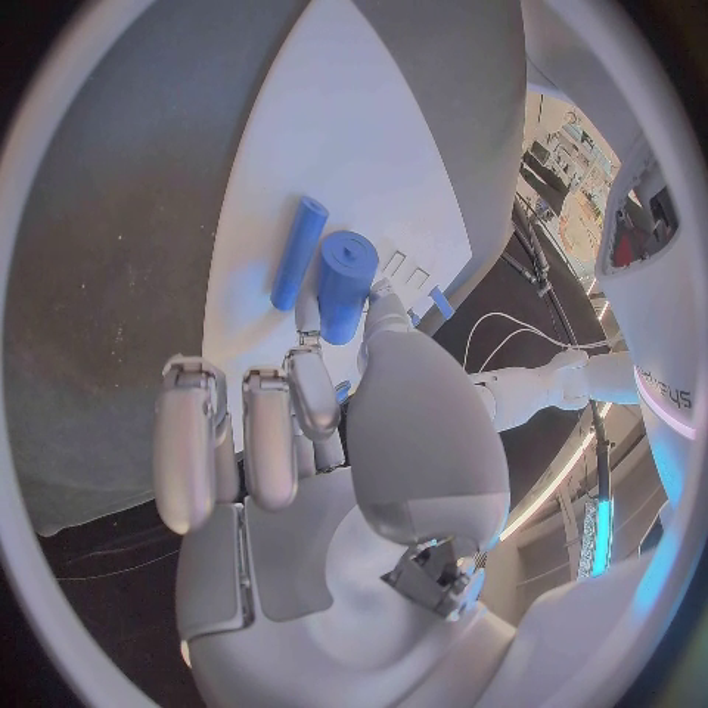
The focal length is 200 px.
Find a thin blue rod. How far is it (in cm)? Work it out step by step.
Position in the image: (298, 251)
Edge pixels: (284, 250), (311, 259)
Span in pixels = sqrt((311 - 284)**2 + (259 - 250)**2) = 28 px
Real span ~ 1.3 cm
Distance from the camera = focal length * real span / span in pixels = 200 * 1.3 / 28 = 9.3 cm
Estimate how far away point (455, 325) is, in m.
0.719
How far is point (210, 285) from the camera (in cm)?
8.2
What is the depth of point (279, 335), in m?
0.145
